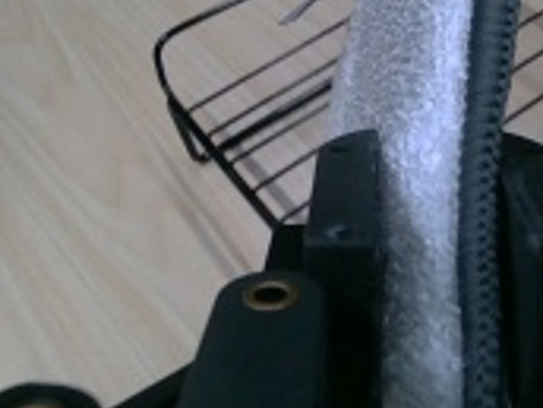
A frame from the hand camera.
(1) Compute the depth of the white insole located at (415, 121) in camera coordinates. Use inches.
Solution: around 3.6 inches
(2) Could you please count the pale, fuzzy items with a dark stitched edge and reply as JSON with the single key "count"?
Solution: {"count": 1}
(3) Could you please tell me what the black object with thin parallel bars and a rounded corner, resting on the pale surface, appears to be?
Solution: It appears to be a black wire rack or basket.
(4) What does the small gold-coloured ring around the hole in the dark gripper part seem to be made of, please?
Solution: It seems to be made of metal, possibly brass.
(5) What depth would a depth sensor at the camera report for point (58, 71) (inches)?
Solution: around 14.2 inches
